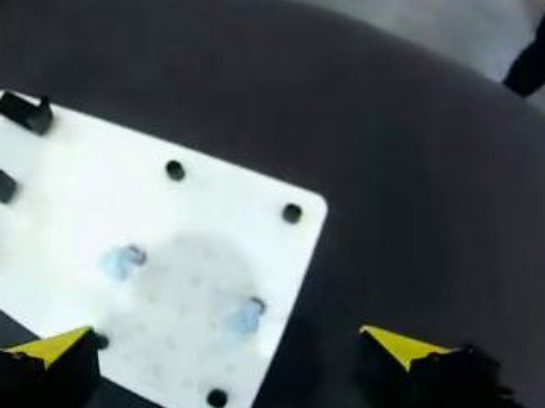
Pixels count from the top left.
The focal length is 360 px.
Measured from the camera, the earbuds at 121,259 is 21 cm away.
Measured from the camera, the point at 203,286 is 21 cm away.
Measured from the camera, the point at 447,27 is 128 cm away.
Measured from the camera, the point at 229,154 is 24 cm away.
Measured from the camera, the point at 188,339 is 20 cm away.
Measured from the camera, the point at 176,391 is 19 cm away.
